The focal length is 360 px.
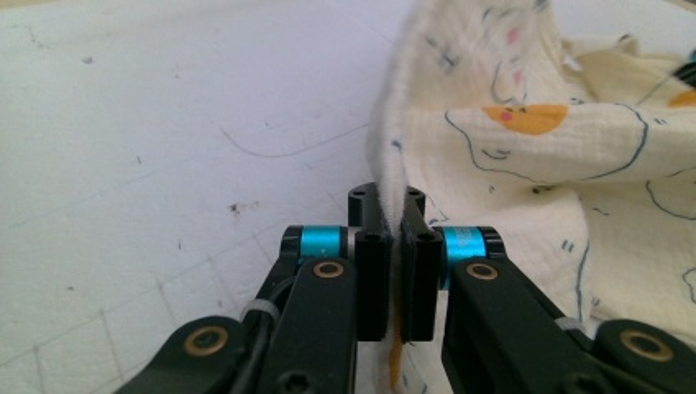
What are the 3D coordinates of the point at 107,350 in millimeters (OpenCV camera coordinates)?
(-82, 52, 120)

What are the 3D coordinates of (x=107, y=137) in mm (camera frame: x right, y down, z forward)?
(-124, -31, 181)

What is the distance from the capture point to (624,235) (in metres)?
0.164

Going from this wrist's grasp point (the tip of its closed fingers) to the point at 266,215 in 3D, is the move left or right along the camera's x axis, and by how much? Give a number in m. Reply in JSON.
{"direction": "left", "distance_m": 0.046}

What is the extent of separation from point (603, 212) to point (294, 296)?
0.555ft

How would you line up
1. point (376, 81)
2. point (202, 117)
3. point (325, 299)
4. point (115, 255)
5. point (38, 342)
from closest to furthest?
point (325, 299) < point (38, 342) < point (115, 255) < point (202, 117) < point (376, 81)

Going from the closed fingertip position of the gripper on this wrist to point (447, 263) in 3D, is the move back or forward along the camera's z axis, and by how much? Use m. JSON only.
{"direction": "back", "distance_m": 0.034}

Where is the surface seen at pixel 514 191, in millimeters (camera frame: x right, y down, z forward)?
(79, -3, 168)

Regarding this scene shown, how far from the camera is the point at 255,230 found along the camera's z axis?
0.507 ft

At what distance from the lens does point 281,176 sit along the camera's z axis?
0.175 m

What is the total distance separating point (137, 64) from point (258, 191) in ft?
0.436

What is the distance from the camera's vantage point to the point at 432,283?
79 millimetres

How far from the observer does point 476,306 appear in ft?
0.202

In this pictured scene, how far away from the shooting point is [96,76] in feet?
0.695

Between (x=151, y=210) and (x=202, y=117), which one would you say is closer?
(x=151, y=210)

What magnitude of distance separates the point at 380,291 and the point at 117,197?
13.7 centimetres

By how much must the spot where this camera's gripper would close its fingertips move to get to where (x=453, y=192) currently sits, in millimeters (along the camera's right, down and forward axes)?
(39, -9, 51)

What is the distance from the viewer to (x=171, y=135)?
186 mm

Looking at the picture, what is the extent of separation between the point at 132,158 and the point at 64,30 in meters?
0.144

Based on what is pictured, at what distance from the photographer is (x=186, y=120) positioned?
7.64 inches

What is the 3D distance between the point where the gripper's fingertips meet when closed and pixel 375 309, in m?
0.037

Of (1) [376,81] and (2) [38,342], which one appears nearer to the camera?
(2) [38,342]

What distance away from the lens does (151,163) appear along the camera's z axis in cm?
17.3

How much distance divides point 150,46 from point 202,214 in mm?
151

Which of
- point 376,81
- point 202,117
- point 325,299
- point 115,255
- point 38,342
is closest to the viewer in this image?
point 325,299

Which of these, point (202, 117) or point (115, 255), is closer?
point (115, 255)
